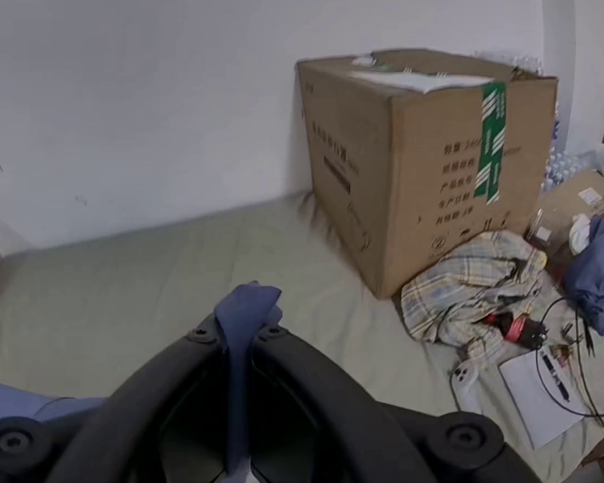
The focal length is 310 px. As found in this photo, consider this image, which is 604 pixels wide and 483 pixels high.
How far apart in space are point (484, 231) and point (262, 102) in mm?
797

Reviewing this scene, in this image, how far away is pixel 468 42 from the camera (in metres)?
1.048

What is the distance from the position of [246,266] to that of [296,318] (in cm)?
24.7

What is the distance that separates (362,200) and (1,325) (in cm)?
119.2

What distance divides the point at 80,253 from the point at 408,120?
118.9 centimetres

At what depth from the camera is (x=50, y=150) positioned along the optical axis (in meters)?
0.849

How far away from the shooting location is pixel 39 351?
64.4 centimetres

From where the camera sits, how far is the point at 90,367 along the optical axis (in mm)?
632

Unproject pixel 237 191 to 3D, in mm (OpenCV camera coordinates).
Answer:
(-246, -190, 1161)

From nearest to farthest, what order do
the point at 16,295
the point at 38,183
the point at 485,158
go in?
the point at 485,158, the point at 16,295, the point at 38,183

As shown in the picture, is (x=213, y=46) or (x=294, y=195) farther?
(x=294, y=195)

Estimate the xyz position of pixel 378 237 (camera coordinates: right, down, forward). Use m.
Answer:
(0.175, -0.006, 0.710)

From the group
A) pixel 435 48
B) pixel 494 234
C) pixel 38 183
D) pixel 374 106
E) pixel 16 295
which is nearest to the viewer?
pixel 374 106

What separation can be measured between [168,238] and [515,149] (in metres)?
1.101

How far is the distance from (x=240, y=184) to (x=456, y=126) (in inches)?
32.05

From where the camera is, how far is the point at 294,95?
39.49 inches

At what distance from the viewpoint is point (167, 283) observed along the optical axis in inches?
34.41

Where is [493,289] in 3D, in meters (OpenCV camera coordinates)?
(0.448, 0.129, 0.660)

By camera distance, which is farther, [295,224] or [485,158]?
[295,224]

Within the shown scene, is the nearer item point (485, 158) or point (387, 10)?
point (485, 158)

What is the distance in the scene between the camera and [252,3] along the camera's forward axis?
2.544ft

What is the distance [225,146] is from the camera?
3.425 ft

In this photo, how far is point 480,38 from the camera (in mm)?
1051
